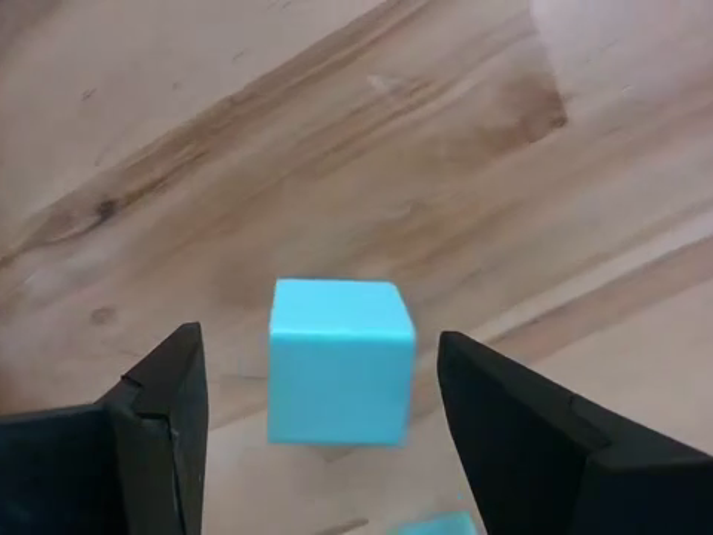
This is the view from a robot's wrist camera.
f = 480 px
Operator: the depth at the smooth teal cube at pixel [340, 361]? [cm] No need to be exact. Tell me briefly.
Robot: 10 centimetres.
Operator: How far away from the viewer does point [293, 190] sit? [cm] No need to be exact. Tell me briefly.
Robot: 12 centimetres from the camera.
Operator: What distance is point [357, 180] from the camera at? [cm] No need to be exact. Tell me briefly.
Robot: Depth: 12 centimetres.
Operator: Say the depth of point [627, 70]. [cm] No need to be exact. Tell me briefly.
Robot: About 12 centimetres from the camera.
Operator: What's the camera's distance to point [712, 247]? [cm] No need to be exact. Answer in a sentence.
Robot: It's about 14 centimetres away.
